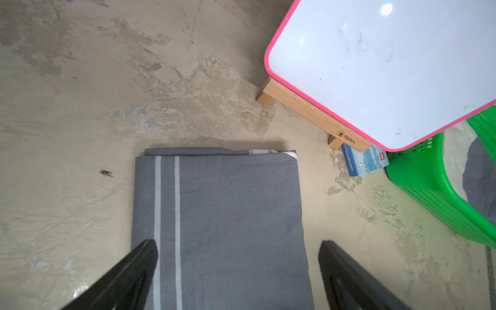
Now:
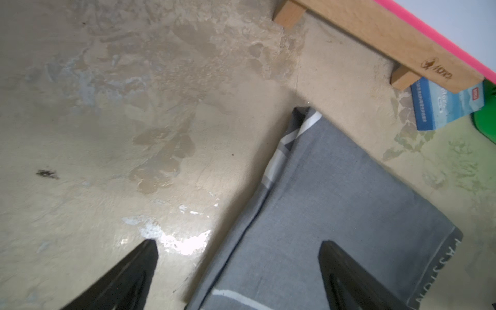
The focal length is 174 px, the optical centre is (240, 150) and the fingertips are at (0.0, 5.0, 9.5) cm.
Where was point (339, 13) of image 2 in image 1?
[289, 103]
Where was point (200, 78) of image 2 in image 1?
[211, 126]
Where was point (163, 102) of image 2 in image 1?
[187, 138]
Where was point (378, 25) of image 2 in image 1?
[309, 111]
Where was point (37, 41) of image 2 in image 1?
[123, 96]
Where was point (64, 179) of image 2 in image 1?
[116, 178]
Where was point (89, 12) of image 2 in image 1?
[154, 85]
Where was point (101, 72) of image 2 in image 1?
[154, 116]
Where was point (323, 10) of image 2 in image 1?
[281, 101]
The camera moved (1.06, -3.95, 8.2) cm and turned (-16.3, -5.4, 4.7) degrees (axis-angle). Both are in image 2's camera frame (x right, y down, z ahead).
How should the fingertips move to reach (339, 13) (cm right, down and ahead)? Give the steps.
In image 1: (289, 103)
Lens distortion: small
With the camera's turn undone = (289, 103) rotated by (16.3, 5.4, -4.7) degrees = (308, 35)
Disparity in x = 308 - 339 = -31 px
Pixels from centre = 308 - 240 = 68 px
Depth = (focal length * move right - pixels from centre * move ahead) / disparity = (174 * 1.06 - 68 * 8.2) / (-31) = (184.44 - 557.6) / (-31) = -373.16 / (-31) = 12.0 cm
Right of the camera: about 6.8 cm
Down from the camera: about -8.8 cm
From the fingertips = (right, down, depth) - fingertips = (6.8, -8.8, 12.0) - (0.0, 5.0, 9.5) = (6.8, -13.8, 2.5) cm
Between the fingers? no
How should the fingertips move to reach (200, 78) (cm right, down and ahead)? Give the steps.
In image 1: (211, 126)
Lens distortion: small
With the camera's turn undone = (211, 126) rotated by (16.3, 5.4, -4.7) degrees = (222, 75)
Disparity in x = 222 - 200 = 22 px
Pixels from centre = 222 - 240 = -18 px
Depth = (focal length * move right - pixels from centre * move ahead) / disparity = (174 * 1.06 - (-18) * 8.2) / 22 = (184.44 - (-147.6)) / 22 = 332.04 / 22 = 15.1 cm
Right of the camera: about -3.4 cm
Down from the camera: about -5.9 cm
From the fingertips = (right, down, depth) - fingertips = (-3.4, -5.9, 15.1) - (0.0, 5.0, 9.5) = (-3.4, -10.9, 5.6) cm
Between the fingers? no
